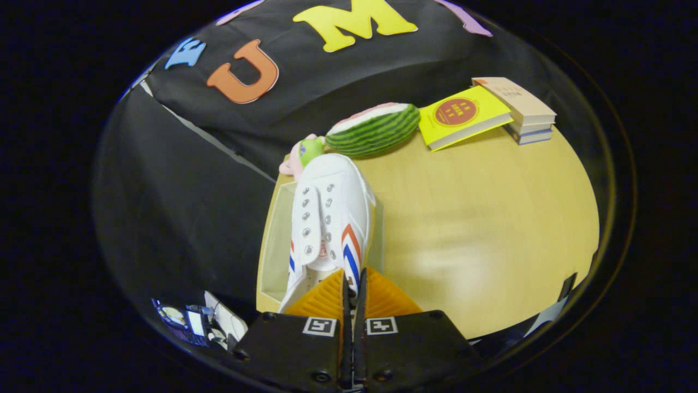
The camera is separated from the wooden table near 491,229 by 27.2cm.
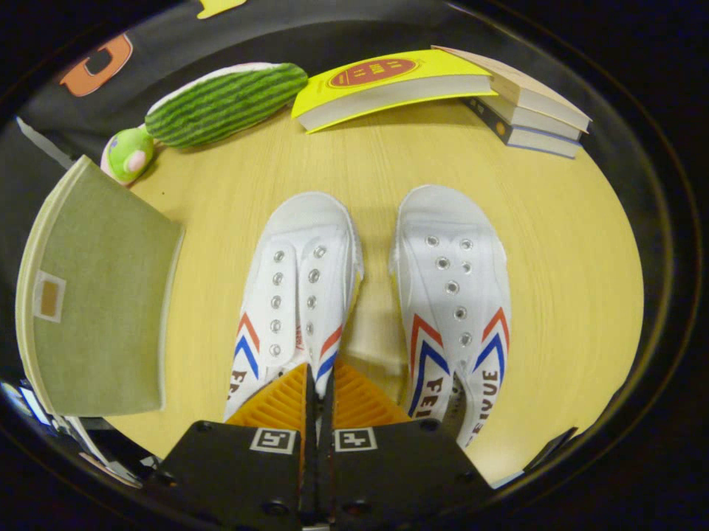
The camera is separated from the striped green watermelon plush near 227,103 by 21.7cm.
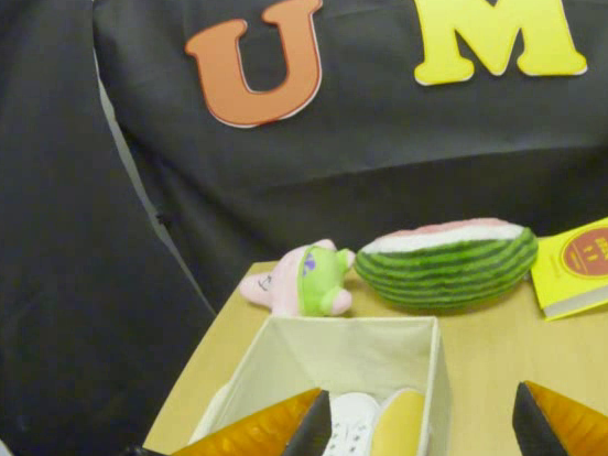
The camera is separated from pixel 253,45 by 67.1cm.
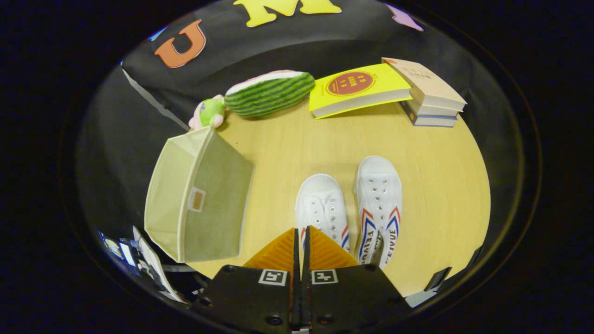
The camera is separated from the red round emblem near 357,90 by 30.9cm.
